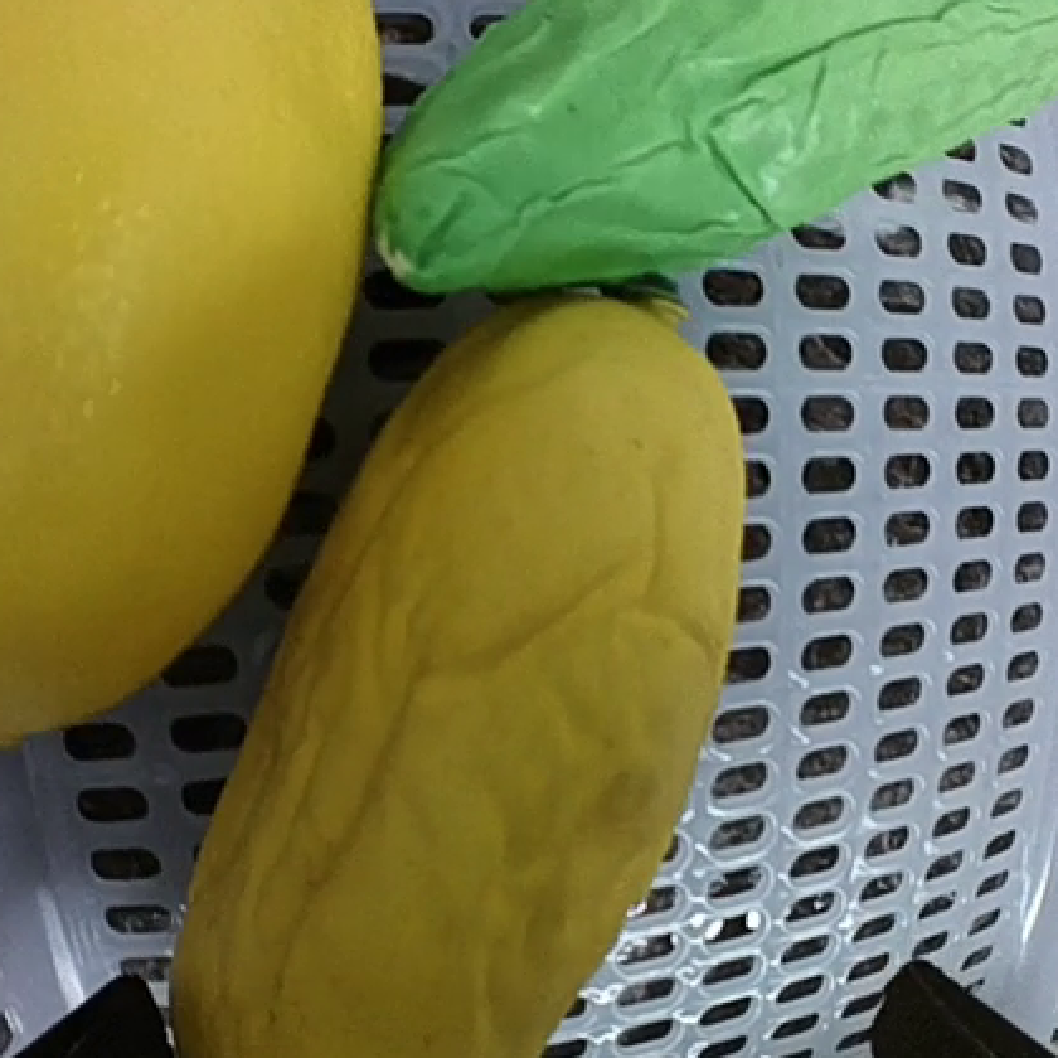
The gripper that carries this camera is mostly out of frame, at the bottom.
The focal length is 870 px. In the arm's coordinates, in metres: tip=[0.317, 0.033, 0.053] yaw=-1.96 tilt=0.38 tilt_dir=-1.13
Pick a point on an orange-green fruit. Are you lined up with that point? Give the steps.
Orange-green fruit: pixel (452, 807)
Where the gripper would land: (466, 902)
Offset right in the image ≈ -0.010 m
Offset up in the image ≈ 0.038 m
Image right, in the arm's axes = (cos(yaw), sin(yaw)) = (cos(-1.96), sin(-1.96)) = (-0.379, -0.925)
Image up, in the arm's axes = (-sin(yaw), cos(yaw)) = (0.925, -0.379)
Move = offset right × image right + offset up × image up = -0.010 × (-0.379, -0.925) + 0.038 × (0.925, -0.379) = (0.039, -0.005) m
New position = tip + move = (0.317, 0.033) + (0.039, -0.005) = (0.356, 0.028) m
Distance to move = √(0.039² + (-0.005)²) = 0.039 m
Lined up (within 0.02 m)? 0.039 ≥ 0.02, so no
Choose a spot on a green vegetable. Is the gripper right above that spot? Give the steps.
Green vegetable: pixel (663, 114)
Where the gripper would land: (466, 902)
Offset right in the image ≈ 0.015 m
Offset up in the image ≈ 0.099 m
Image right, in the arm's axes = (cos(yaw), sin(yaw)) = (cos(-1.96), sin(-1.96)) = (-0.379, -0.925)
Image up, in the arm's axes = (-sin(yaw), cos(yaw)) = (0.925, -0.379)
Move = offset right × image right + offset up × image up = 0.015 × (-0.379, -0.925) + 0.099 × (0.925, -0.379) = (0.086, -0.051) m
New position = tip + move = (0.317, 0.033) + (0.086, -0.051) = (0.403, -0.018) m
Distance to move = √(0.086² + (-0.051)²) = 0.100 m
Lined up (within 0.02 m)? 0.100 ≥ 0.02, so no
